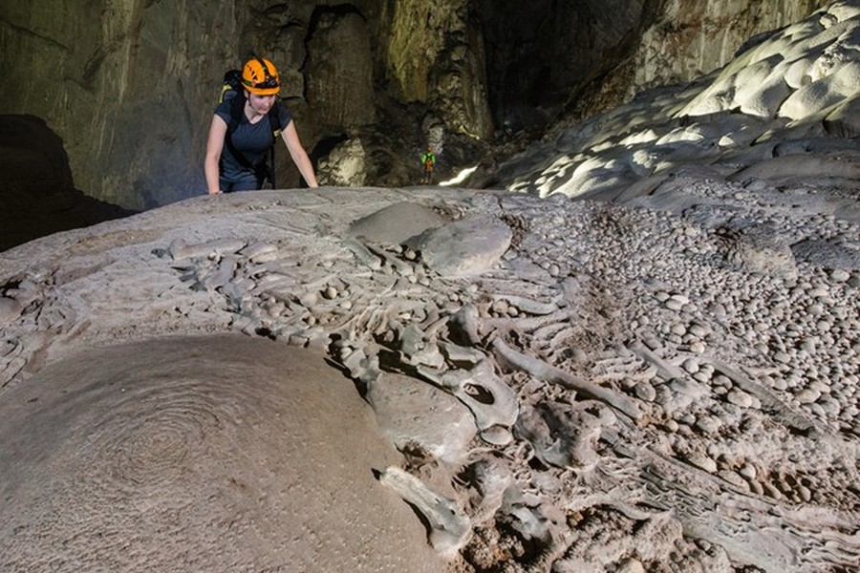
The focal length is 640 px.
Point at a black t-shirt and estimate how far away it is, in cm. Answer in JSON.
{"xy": [247, 137], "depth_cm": 347.8}
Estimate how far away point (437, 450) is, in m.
1.783
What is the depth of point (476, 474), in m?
1.757
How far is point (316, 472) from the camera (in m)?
1.630
